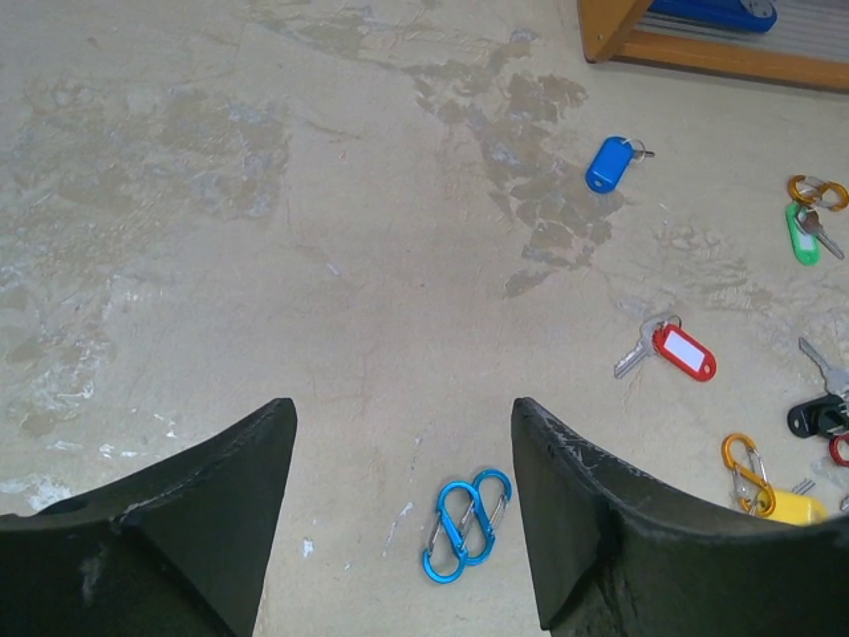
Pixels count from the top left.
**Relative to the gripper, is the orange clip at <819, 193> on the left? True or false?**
False.

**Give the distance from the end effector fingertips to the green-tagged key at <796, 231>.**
375 mm.

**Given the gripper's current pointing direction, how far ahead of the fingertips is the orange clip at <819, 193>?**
256 mm.

